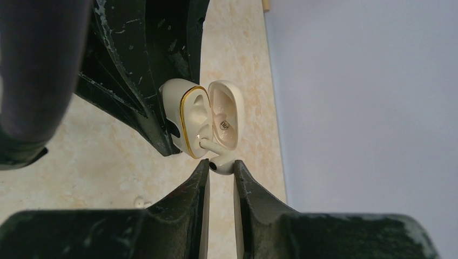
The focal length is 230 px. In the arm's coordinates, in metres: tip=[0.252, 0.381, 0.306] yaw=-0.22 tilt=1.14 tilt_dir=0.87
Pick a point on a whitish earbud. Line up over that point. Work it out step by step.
Whitish earbud: pixel (221, 163)
Where the gripper would land: (88, 153)
Error right in the picture: about -0.007 m (as if seen from straight overhead; perspective puts the point's pixel right of the landing spot)
Error up in the picture: about 0.000 m
Picture right, in the arm's axes = (cos(yaw), sin(yaw)) = (cos(-0.22), sin(-0.22)) = (0.976, -0.218)
Picture up, in the arm's axes = (-sin(yaw), cos(yaw)) = (0.218, 0.976)
Move = error right * picture right + error up * picture up = -0.007 * (0.976, -0.218) + 0.000 * (0.218, 0.976) = (-0.007, 0.002) m
Goal = tip + move = (0.252, 0.381) + (-0.007, 0.002) = (0.245, 0.383) m
Length of the move = sqrt((-0.007)^2 + 0.002^2) = 0.007 m
Lined up already (within 0.02 m)? 0.007 < 0.02, so yes
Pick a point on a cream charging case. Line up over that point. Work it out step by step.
Cream charging case: pixel (206, 113)
Where the gripper would land: (88, 153)
Error right in the picture: about -0.013 m (as if seen from straight overhead; perspective puts the point's pixel right of the landing spot)
Error up in the picture: about 0.031 m
Picture right, in the arm's axes = (cos(yaw), sin(yaw)) = (cos(-0.22), sin(-0.22)) = (0.976, -0.218)
Picture up, in the arm's axes = (-sin(yaw), cos(yaw)) = (0.218, 0.976)
Move = error right * picture right + error up * picture up = -0.013 * (0.976, -0.218) + 0.031 * (0.218, 0.976) = (-0.006, 0.033) m
Goal = tip + move = (0.252, 0.381) + (-0.006, 0.033) = (0.246, 0.414) m
Length of the move = sqrt((-0.006)^2 + 0.033^2) = 0.034 m
Lined up already (within 0.02 m)? 0.034 >= 0.02, so no
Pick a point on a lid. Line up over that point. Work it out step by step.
Lid: pixel (224, 94)
Where the gripper would land: (88, 153)
Error right in the picture: about -0.009 m (as if seen from straight overhead; perspective puts the point's pixel right of the landing spot)
Error up in the picture: about 0.042 m
Picture right, in the arm's axes = (cos(yaw), sin(yaw)) = (cos(-0.22), sin(-0.22)) = (0.976, -0.218)
Picture up, in the arm's axes = (-sin(yaw), cos(yaw)) = (0.218, 0.976)
Move = error right * picture right + error up * picture up = -0.009 * (0.976, -0.218) + 0.042 * (0.218, 0.976) = (0.000, 0.043) m
Goal = tip + move = (0.252, 0.381) + (0.000, 0.043) = (0.252, 0.424) m
Length of the move = sqrt(0.000^2 + 0.043^2) = 0.043 m
Lined up already (within 0.02 m)? 0.043 >= 0.02, so no
